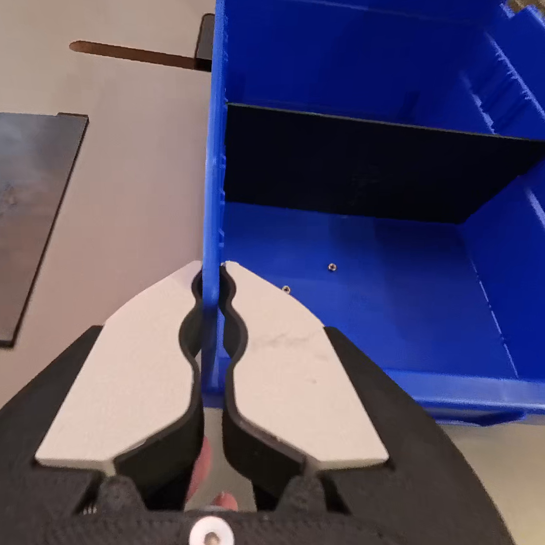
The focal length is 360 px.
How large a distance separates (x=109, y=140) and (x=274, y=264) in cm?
16.5

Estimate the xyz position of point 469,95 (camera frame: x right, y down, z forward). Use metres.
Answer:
(0.144, -0.133, 0.308)

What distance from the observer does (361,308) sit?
23.7cm

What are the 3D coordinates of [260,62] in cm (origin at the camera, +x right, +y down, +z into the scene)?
(-1.4, -17.5, 31.3)

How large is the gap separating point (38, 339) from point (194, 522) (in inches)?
6.89

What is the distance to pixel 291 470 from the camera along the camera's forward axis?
64 millimetres

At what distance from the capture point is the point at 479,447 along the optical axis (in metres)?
0.211

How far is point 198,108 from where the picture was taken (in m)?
0.314

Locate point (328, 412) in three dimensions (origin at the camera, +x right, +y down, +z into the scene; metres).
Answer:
(0.010, 0.028, 0.073)

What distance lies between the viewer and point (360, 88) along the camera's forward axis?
342 millimetres

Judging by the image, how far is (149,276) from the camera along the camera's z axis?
21.4cm

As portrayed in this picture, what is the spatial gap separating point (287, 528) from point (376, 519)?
0.016 metres

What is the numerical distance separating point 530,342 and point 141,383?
0.238 metres

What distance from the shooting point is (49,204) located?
0.223m

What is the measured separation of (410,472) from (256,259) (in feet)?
0.601

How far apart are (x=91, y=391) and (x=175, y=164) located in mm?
234

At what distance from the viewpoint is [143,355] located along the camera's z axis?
0.079m

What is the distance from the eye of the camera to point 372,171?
24.5cm
